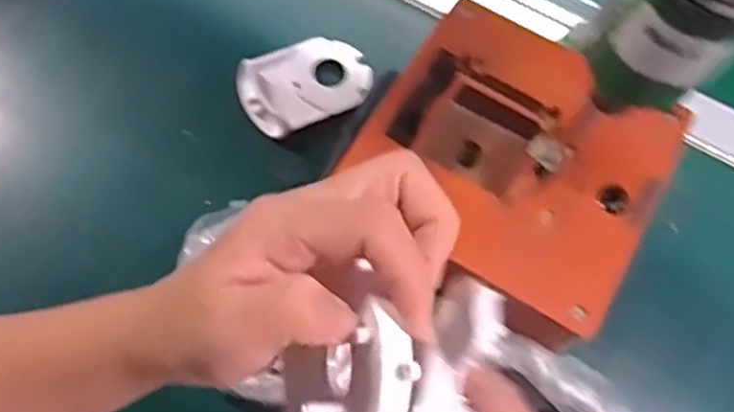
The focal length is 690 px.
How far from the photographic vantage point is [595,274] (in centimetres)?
36.0

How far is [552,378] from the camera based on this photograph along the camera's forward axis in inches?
14.94

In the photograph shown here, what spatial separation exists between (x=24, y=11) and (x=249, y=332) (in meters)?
0.419

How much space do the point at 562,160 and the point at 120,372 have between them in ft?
0.862

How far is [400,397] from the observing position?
0.692 ft

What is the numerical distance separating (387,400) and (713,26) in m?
0.159

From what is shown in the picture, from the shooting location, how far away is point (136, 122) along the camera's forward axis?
1.953ft

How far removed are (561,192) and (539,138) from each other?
0.127 ft

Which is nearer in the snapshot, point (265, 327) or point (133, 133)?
point (265, 327)

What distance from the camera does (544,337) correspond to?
37.5cm

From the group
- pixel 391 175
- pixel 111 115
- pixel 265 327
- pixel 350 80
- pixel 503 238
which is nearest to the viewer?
pixel 265 327

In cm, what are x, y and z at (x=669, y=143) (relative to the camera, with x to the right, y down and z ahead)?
(16.2, -3.4, 39.1)

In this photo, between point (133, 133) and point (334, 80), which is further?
point (133, 133)

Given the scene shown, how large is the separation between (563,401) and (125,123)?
423 mm

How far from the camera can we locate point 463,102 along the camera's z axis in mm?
412

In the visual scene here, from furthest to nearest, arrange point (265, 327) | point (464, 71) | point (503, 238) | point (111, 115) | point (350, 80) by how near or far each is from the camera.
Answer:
point (111, 115), point (350, 80), point (464, 71), point (503, 238), point (265, 327)

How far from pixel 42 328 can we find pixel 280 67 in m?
0.244

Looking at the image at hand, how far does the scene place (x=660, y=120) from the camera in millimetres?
395

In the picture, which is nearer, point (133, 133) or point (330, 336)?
point (330, 336)

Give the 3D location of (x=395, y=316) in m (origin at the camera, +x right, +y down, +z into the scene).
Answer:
(0.008, 0.035, 0.217)

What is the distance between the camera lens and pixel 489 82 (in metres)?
0.404

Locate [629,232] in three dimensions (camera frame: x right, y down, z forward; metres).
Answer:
(0.133, 0.013, 0.368)

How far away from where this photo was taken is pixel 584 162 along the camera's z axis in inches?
15.15
